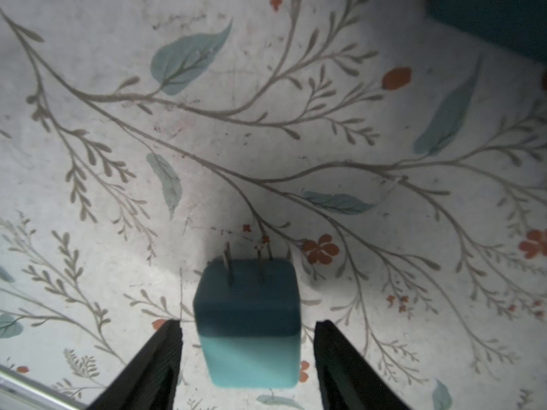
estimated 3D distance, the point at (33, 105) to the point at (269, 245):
10.9 centimeters
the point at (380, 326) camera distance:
12.2 centimeters
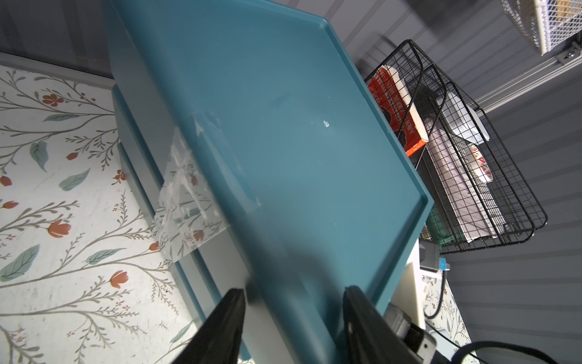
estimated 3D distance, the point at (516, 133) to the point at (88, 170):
89.8 centimeters
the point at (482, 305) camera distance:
58.4 centimeters
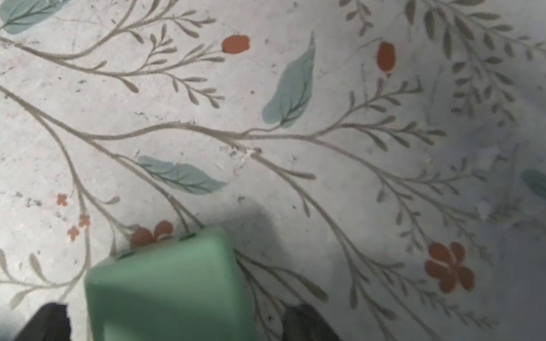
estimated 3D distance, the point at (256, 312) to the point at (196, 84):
6.9 centimeters
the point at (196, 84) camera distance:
12.8 centimeters
